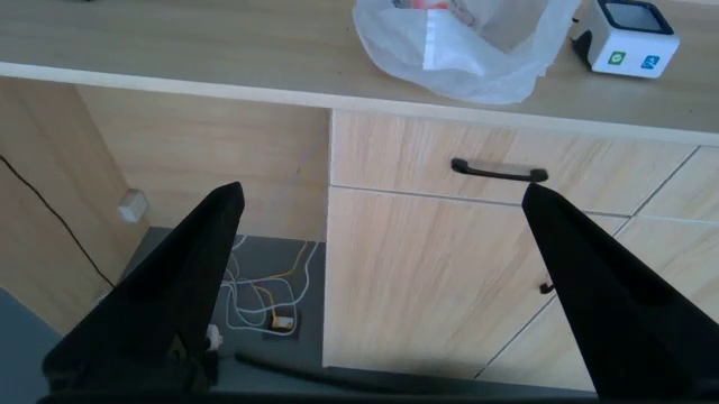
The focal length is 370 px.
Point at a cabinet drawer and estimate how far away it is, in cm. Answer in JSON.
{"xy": [438, 275], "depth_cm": 69.6}
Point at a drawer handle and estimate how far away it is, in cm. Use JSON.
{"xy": [463, 164], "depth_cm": 48.7}
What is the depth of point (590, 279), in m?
0.095
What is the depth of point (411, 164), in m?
0.500
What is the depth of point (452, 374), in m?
1.074
